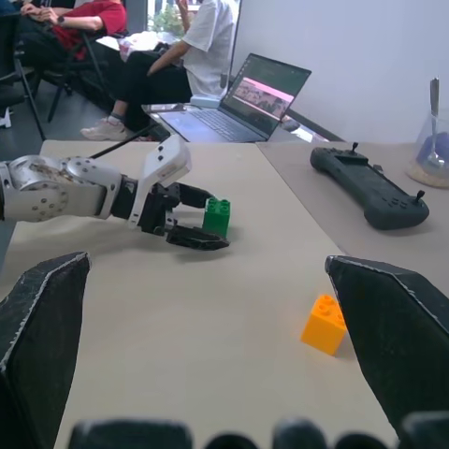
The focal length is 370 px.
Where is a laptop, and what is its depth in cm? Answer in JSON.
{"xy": [246, 98], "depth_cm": 122.7}
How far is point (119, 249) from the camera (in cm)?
42.7
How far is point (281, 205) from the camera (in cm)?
54.3
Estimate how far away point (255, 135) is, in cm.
115.3
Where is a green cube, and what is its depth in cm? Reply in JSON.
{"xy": [215, 215], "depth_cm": 44.4}
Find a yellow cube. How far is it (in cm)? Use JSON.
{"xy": [325, 323], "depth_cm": 32.0}
